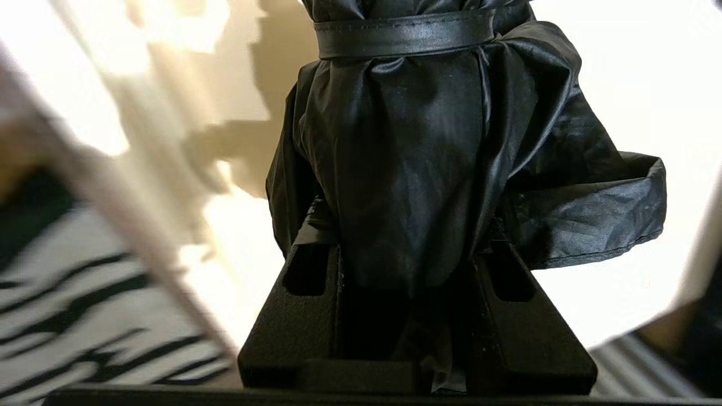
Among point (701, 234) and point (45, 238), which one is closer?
point (701, 234)

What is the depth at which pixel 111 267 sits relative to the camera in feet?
2.110

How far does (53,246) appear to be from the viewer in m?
0.594

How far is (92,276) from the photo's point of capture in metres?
0.639

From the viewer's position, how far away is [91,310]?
0.671m

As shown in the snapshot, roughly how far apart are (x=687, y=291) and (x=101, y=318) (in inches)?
36.21

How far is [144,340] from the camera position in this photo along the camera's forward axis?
73.8 cm

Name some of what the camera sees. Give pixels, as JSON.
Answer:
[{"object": "fabric", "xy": [412, 157]}]

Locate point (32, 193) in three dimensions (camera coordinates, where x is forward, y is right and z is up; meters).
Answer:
(0.550, -0.504, 0.019)

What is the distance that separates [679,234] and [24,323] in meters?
0.977

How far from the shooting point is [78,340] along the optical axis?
2.266ft

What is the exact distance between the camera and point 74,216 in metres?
0.584

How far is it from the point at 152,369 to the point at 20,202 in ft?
1.411

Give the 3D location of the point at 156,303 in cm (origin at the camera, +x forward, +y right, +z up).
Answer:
(70.8, -40.5, -18.9)

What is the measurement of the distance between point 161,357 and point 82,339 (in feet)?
0.492

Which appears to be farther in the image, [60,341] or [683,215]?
[60,341]

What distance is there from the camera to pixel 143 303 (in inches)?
27.50
